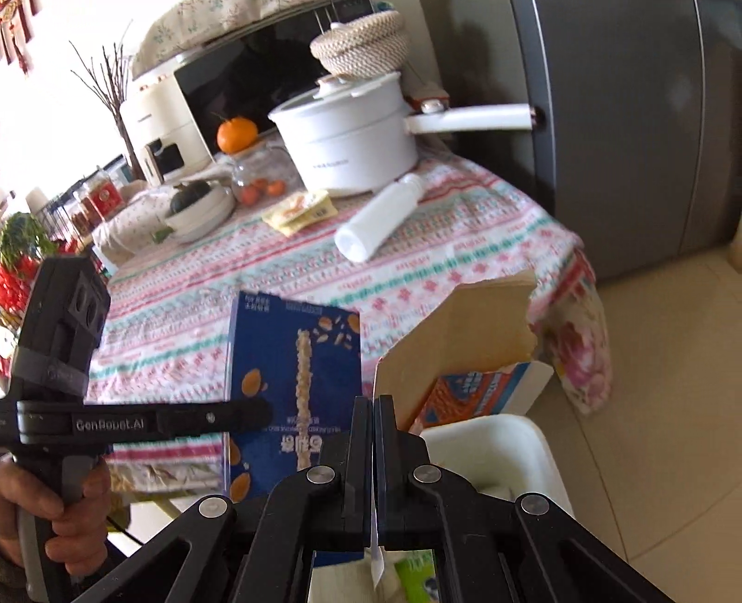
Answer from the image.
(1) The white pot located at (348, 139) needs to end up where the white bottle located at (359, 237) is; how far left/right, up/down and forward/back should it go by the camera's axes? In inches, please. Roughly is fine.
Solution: right by 1 inch, down by 7 inches, back by 3 inches
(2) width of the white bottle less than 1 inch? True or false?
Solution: false
